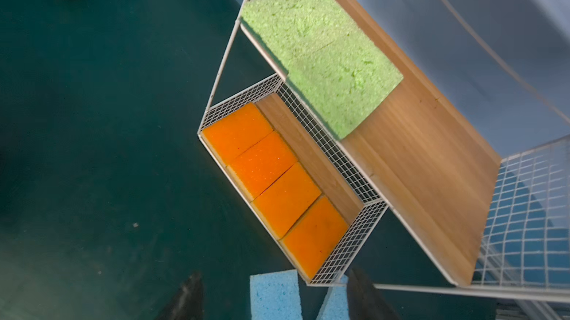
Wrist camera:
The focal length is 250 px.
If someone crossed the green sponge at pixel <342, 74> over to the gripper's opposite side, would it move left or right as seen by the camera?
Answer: left
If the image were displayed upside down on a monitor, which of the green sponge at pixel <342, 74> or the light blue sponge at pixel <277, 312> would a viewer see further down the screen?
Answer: the green sponge
